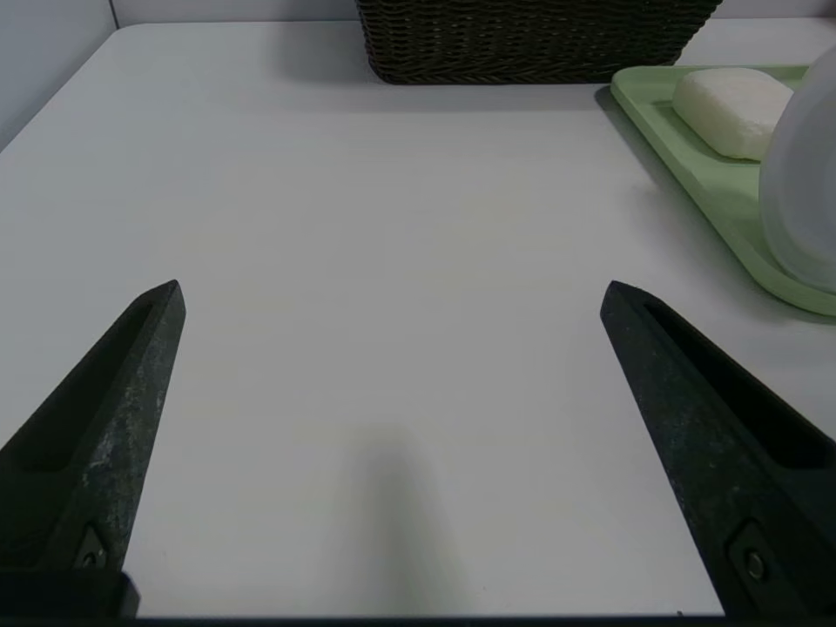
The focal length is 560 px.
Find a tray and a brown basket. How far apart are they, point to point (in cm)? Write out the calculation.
Tray: at (718, 179), depth ≈ 31.9 cm
Brown basket: at (436, 40), depth ≈ 40.8 cm
Gap across the image ≈ 19.1 cm
Depth gap = 40.8 - 31.9 = 8.9 cm
Straight-line distance = √(gap across the image² + depth gap²) = √(19.1² + 8.9²) = 21.1 cm
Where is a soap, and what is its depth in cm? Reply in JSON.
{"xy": [730, 98], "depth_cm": 33.7}
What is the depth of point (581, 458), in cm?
20.2
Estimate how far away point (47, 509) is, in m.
0.068
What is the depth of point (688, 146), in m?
0.348
